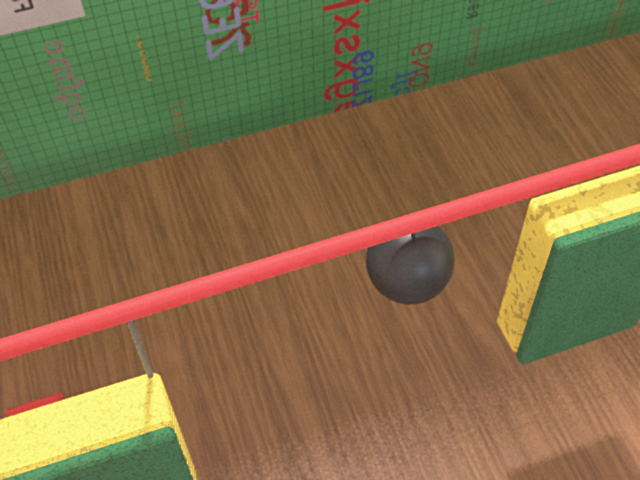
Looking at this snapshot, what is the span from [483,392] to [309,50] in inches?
11.18

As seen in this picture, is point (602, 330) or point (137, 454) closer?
point (137, 454)

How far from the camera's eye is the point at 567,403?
48.6cm

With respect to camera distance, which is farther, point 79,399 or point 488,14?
point 488,14

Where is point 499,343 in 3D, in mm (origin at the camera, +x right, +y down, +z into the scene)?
(105, 60, 509)

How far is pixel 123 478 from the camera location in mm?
343

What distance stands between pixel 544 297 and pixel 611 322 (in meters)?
0.063

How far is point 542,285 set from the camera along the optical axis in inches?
14.08

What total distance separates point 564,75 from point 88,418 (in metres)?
0.446

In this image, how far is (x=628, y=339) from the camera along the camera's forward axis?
0.509 metres

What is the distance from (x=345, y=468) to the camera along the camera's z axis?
46.7 cm

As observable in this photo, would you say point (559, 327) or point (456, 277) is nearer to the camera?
point (559, 327)

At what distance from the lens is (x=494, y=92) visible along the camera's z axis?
0.629m

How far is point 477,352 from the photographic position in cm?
50.6

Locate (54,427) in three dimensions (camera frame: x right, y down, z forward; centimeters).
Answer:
(-10.1, 7.2, 33.4)

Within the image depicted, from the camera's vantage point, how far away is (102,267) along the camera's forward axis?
0.545 meters

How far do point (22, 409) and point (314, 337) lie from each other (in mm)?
167
